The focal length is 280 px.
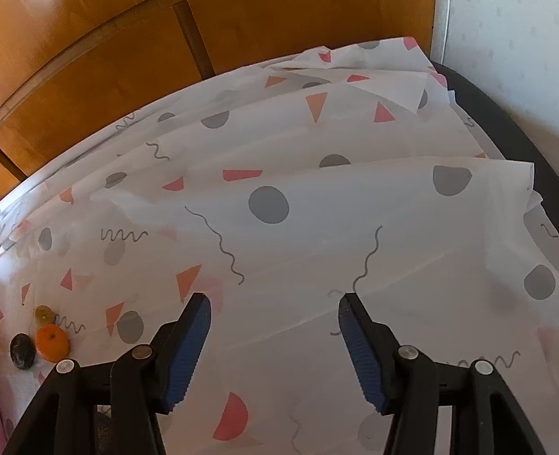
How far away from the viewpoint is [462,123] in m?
0.249

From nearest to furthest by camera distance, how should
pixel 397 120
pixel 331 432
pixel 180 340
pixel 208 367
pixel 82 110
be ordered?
pixel 180 340, pixel 331 432, pixel 208 367, pixel 397 120, pixel 82 110

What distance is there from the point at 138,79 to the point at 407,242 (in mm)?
368

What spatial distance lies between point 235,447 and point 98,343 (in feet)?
0.502

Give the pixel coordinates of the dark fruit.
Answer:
[21,351]

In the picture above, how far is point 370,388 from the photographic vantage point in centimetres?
7.2

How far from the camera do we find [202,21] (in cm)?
26.0

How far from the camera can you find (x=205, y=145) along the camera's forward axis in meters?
0.261

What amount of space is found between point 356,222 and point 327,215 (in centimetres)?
2.2

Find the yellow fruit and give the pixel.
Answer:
[44,313]

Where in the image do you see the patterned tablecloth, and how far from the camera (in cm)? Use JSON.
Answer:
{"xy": [324, 225], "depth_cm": 19.8}

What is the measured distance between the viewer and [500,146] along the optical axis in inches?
9.08

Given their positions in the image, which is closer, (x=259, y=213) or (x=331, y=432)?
(x=331, y=432)

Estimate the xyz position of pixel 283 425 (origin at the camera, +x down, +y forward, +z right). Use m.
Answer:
(0.131, 0.149, 0.003)

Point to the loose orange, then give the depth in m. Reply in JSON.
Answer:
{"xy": [52, 341], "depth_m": 0.176}

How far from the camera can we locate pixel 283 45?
0.317 m

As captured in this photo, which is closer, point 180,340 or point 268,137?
point 180,340

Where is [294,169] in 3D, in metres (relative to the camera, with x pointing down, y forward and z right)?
(-0.053, 0.250, 0.013)

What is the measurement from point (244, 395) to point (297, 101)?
26.3cm

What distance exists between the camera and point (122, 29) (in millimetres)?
230

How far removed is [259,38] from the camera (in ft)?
0.988
